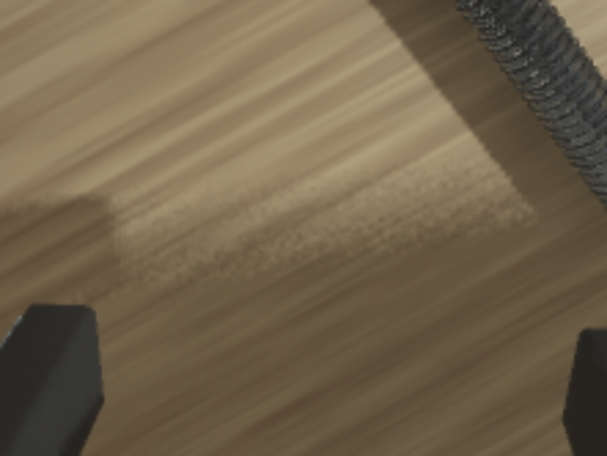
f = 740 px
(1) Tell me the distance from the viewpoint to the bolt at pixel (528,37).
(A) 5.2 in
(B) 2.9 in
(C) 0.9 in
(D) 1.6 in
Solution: (A)
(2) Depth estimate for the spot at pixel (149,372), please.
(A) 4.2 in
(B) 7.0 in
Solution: (B)
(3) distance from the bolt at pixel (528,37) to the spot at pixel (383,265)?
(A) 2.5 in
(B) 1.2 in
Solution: (A)
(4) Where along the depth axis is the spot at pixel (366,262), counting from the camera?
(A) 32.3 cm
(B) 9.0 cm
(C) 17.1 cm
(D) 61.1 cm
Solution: (C)
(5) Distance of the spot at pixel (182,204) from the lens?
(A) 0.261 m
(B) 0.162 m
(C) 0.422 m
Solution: (B)
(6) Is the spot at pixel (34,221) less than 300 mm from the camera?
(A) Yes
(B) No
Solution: (A)
